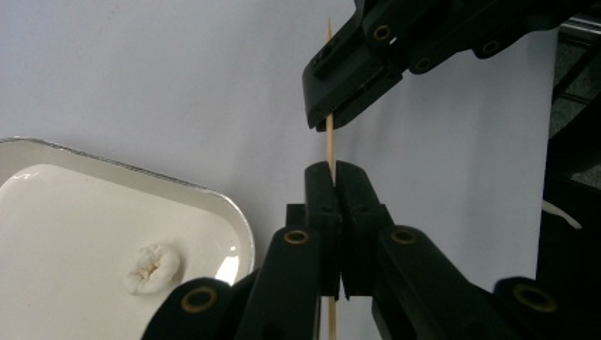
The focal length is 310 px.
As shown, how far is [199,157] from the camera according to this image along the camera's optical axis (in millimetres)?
164

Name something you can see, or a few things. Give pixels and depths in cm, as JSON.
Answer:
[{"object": "white tray", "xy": [237, 218], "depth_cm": 14.1}]

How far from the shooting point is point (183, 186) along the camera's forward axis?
140mm

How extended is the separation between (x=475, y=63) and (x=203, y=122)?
159mm

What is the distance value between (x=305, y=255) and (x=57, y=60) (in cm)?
21.1

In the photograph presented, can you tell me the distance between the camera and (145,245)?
0.149 metres

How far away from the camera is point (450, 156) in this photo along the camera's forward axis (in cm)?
16.0

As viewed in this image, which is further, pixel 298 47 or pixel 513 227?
pixel 298 47

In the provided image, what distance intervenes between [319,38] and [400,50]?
86mm

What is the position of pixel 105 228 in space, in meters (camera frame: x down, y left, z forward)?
(0.029, 0.097, 0.152)

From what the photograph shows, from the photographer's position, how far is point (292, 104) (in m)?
0.172

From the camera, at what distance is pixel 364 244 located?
0.235ft

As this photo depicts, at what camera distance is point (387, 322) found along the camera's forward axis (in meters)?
0.065

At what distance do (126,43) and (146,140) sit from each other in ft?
0.226

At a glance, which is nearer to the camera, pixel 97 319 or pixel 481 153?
pixel 97 319

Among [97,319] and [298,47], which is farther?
[298,47]

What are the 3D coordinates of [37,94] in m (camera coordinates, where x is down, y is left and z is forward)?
(-0.045, 0.154, 0.179)

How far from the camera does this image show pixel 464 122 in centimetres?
16.5
